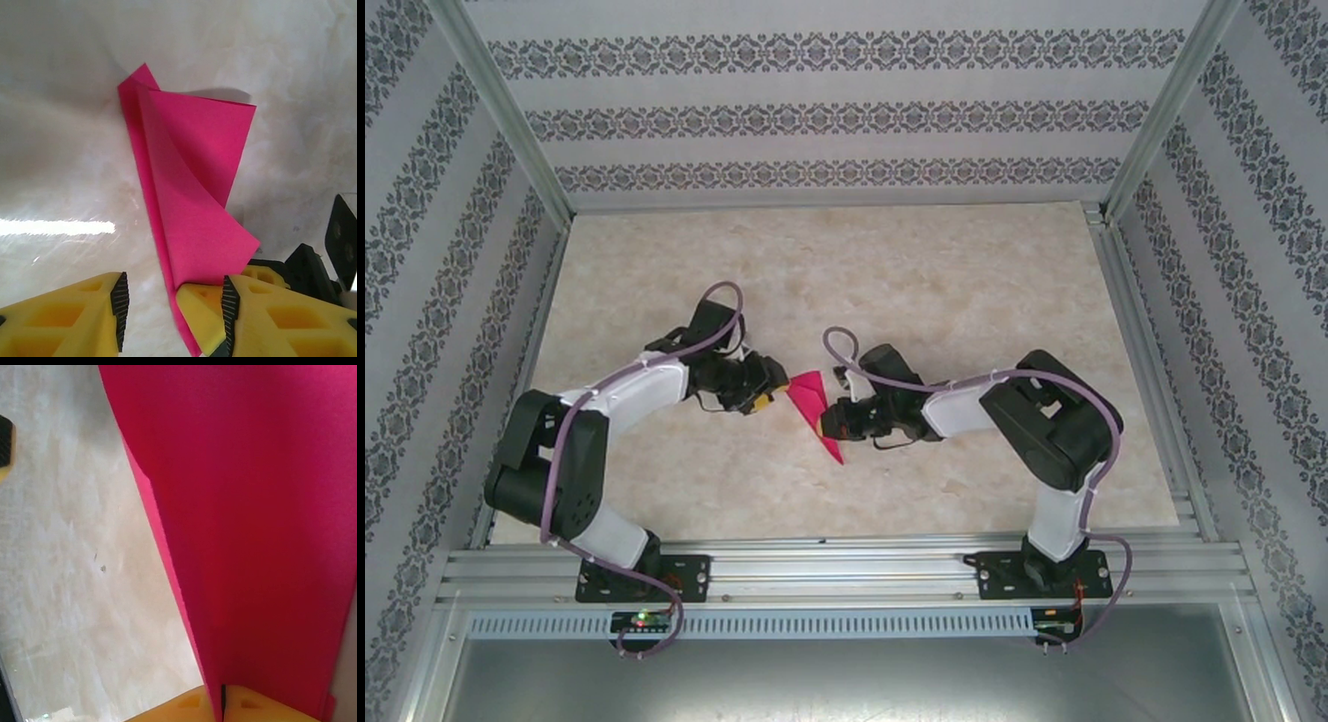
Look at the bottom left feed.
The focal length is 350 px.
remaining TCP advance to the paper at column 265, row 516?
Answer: 0.9 cm
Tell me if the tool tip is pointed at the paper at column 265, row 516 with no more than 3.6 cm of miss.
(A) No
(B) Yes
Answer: (A)
